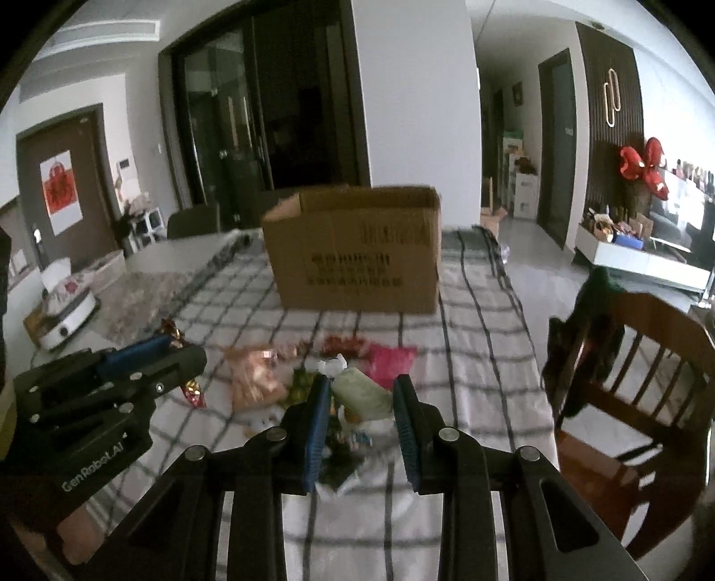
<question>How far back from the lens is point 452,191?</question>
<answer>51.9 inches</answer>
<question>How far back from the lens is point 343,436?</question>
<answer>8.7 inches</answer>
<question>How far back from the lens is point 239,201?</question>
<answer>69.9 inches</answer>
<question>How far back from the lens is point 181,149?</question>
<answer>60.9 inches</answer>
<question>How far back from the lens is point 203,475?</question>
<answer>2.1 inches</answer>
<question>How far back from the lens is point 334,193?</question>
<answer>17.3 inches</answer>
